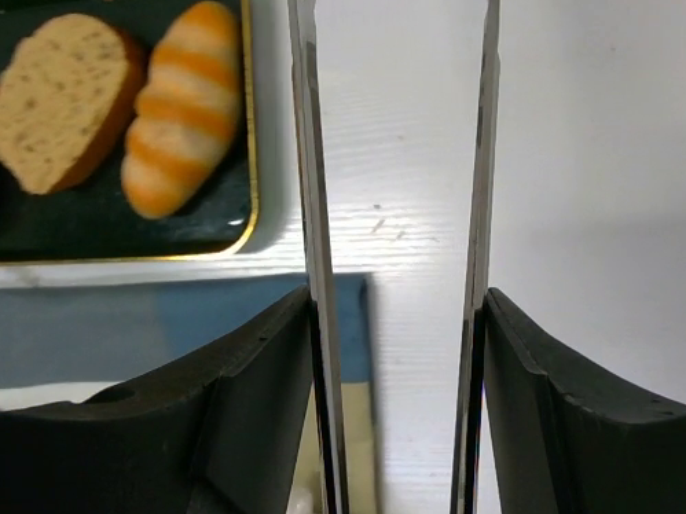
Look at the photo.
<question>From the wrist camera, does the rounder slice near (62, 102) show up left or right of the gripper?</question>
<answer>Left</answer>
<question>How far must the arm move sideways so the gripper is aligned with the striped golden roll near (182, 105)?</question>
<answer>128 mm to the left</answer>
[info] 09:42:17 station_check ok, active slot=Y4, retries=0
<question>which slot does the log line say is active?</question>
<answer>slot Y4</answer>
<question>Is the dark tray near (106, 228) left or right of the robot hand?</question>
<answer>Left</answer>
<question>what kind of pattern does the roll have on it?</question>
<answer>orange and pale stripes</answer>
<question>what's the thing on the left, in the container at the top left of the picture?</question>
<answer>a slice of bread</answer>
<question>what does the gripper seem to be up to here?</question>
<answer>it's held open over a pale tabletop, maybe about to pick up or put down something.</answer>
